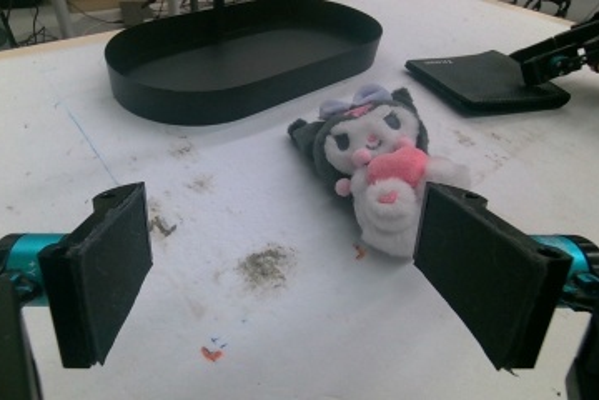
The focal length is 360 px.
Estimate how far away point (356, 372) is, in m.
0.157
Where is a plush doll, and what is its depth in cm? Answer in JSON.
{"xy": [385, 187], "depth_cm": 17.2}
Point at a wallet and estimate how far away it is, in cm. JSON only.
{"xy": [478, 79], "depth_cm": 34.6}
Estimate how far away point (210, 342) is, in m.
0.163
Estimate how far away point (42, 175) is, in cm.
23.6
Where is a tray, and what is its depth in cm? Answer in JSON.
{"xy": [208, 65], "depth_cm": 35.9}
